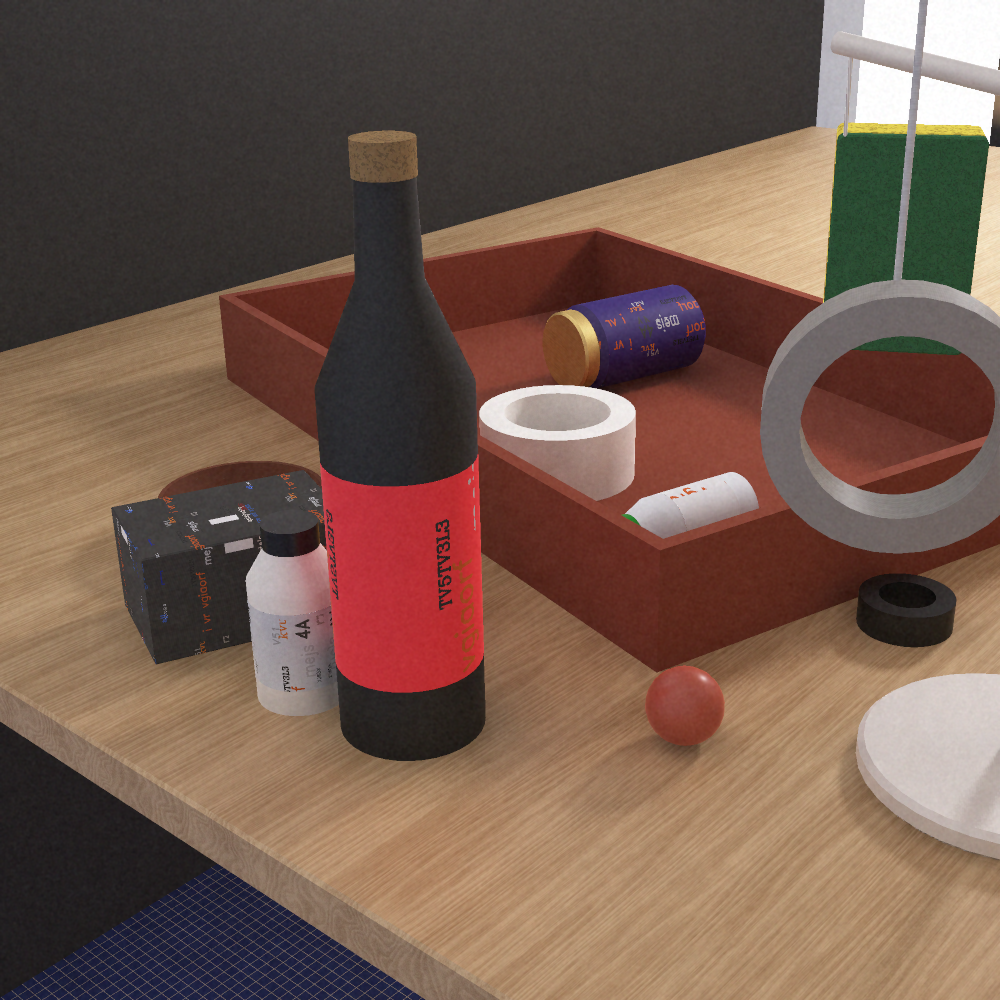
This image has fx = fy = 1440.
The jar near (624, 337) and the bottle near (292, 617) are 52 centimetres apart.
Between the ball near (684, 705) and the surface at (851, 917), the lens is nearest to the surface at (851, 917).
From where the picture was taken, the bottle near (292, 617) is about 74 centimetres away.
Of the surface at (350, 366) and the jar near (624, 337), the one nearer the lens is the surface at (350, 366).
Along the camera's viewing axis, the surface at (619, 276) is 139 centimetres out.
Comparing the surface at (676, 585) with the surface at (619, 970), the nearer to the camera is the surface at (619, 970).
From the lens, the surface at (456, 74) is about 169 centimetres away.
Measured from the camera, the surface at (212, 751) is 73 centimetres away.
